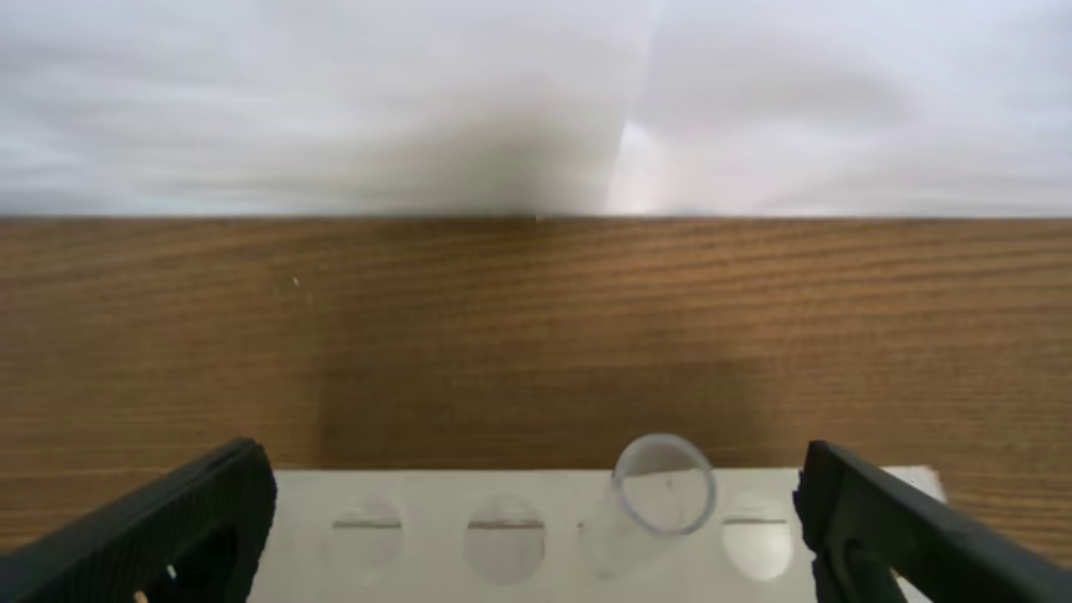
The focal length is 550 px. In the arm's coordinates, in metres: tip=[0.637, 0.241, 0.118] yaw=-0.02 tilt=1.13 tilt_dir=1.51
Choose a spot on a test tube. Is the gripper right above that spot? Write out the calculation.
Test tube: at (620, 536)
Where the gripper would land: (538, 502)
Gap right in the picture ~ 0.018 m
Gap up in the picture ~ -0.007 m
Picture right, in the arm's axes = (cos(yaw), sin(yaw)) = (cos(-0.02), sin(-0.02)) = (1.000, -0.020)
Picture up, in the arm's axes = (-sin(yaw), cos(yaw)) = (0.020, 1.000)
Move = gap right * picture right + gap up * picture up = 0.018 * (1.000, -0.020) + (-0.007) * (0.020, 1.000) = (0.018, -0.007) m
New position = tip + move = (0.637, 0.241) + (0.018, -0.007) = (0.655, 0.234) m
Distance to move = sqrt(0.018**2 + (-0.007)**2) = 0.019 m
Lined up (within 0.02 m)? 0.019 < 0.02, so yes
